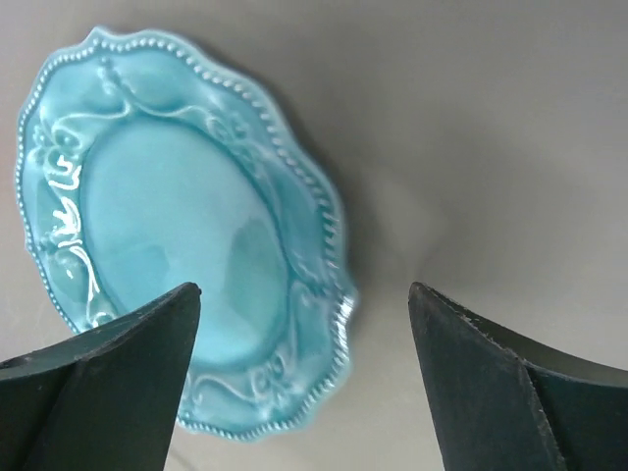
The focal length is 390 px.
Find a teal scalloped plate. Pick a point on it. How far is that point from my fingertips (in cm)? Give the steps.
Where the fingertips would meet: pixel (304, 291), depth ≈ 14.9 cm
Teal scalloped plate: pixel (164, 176), depth ≈ 18.3 cm
Ahead = object depth − fingertip depth = 18.3 − 14.9 = 3.4 cm
Right of the fingertips ≈ -6.8 cm
Down from the fingertips ≈ -5.0 cm
Distance = √(ahead² + right² + down²) = √(3.4² + (-6.8)² + (-5.0)²) = 9.1 cm
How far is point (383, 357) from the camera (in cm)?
17.3
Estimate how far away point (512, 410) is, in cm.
7.4
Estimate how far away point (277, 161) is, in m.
0.14
